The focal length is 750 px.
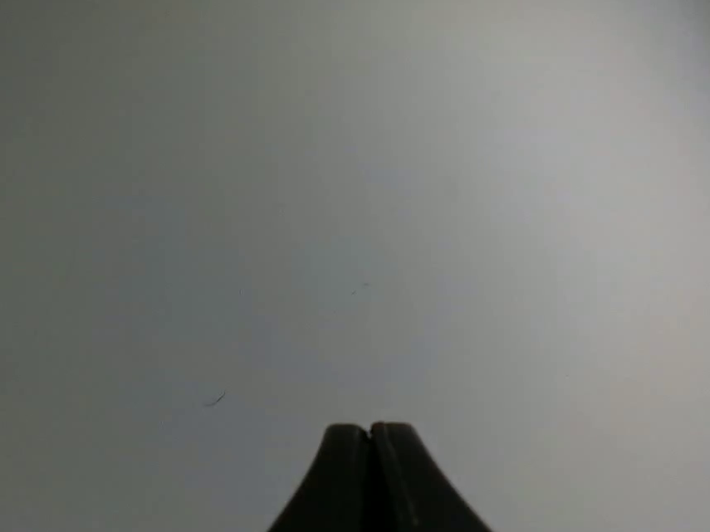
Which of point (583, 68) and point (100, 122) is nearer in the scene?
point (100, 122)

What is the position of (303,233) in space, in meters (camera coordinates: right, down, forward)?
(-0.042, -0.026, 0.614)

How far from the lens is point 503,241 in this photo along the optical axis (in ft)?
2.14

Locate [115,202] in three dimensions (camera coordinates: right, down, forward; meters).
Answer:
(-0.188, -0.050, 0.594)

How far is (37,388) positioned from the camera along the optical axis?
0.52 m

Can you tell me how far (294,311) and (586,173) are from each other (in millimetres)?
311

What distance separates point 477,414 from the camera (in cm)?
57.8

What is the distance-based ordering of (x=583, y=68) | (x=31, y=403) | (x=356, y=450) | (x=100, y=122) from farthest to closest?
(x=583, y=68) → (x=100, y=122) → (x=31, y=403) → (x=356, y=450)

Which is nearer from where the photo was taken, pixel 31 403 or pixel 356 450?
pixel 356 450

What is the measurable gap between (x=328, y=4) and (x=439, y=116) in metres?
0.16

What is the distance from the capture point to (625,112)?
745mm

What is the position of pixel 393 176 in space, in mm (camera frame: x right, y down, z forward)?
(33, -78, 656)

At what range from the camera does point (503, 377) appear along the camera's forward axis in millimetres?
596

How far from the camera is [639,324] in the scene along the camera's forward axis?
2.115ft

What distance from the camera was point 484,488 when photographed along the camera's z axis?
21.81 inches

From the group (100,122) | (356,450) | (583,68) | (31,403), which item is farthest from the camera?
(583,68)

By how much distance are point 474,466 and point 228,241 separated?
257 millimetres

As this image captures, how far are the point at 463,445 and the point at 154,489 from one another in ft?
0.74

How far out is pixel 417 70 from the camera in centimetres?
71.4

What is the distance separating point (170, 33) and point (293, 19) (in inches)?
4.51

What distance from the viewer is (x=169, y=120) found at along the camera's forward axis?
63.6 cm

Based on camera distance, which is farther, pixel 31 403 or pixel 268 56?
pixel 268 56

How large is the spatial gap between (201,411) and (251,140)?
0.24 m
